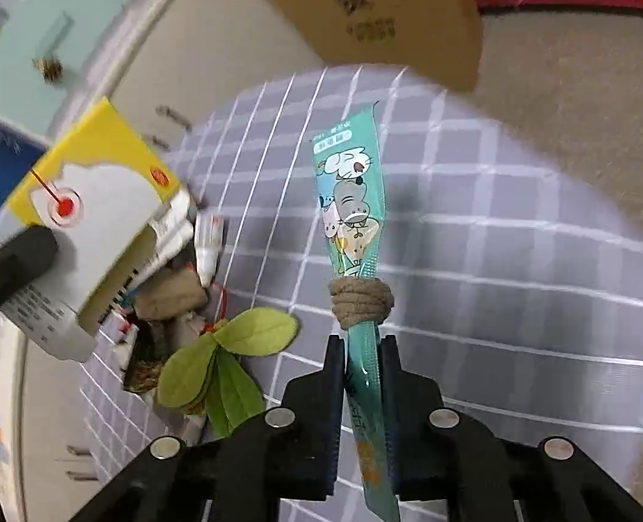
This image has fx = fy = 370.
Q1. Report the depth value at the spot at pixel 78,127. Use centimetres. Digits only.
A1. 12.1

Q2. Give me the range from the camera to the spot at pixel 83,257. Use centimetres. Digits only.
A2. 12.8

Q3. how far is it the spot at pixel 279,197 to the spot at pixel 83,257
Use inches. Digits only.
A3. 7.1

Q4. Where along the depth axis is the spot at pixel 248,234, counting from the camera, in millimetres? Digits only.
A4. 297

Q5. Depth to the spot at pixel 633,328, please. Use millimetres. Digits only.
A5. 131

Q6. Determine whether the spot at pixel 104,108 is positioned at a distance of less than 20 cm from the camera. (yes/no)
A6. yes

